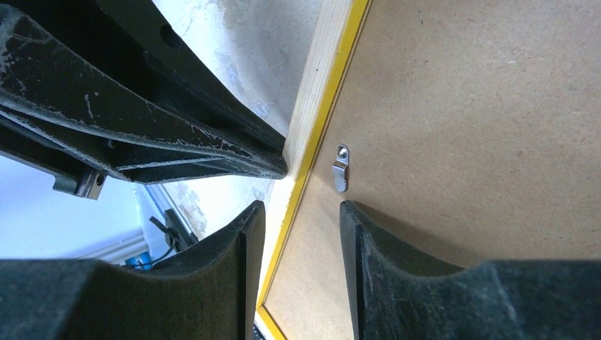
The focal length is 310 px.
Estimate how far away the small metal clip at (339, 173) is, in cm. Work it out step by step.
Physical span ≈ 2.4 cm
Opposite edges: (339, 191), (341, 144)
Span in pixels = √((341 − 339)² + (191 − 144)²) = 47 px
Depth = focal length × physical span ÷ span in pixels = 310 × 2.4 ÷ 47 = 15.8 cm
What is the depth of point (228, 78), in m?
0.220
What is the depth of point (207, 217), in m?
0.352
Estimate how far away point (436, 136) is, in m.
0.107
